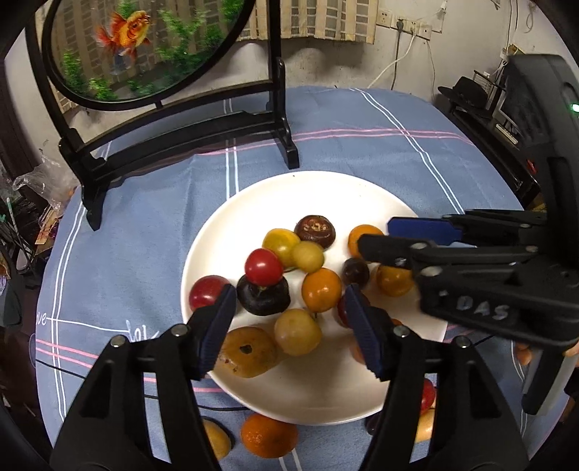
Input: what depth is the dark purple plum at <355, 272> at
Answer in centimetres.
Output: 17.9
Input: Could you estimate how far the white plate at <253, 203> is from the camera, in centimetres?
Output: 24.2
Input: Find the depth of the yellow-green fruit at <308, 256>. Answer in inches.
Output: 7.0
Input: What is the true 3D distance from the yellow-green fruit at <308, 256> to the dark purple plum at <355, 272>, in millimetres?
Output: 43
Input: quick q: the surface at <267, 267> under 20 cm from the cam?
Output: yes
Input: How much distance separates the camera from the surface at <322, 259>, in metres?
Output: 0.180
